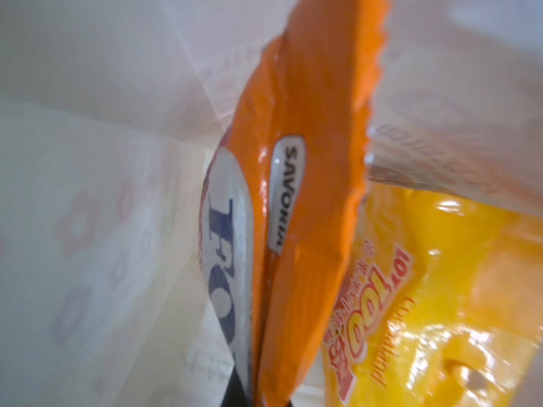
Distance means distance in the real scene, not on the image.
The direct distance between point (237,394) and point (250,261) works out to 34 mm.
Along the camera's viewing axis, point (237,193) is 61 mm out.
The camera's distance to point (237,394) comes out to 59 mm.
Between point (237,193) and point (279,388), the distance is 50 mm.
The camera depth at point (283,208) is 62 mm.
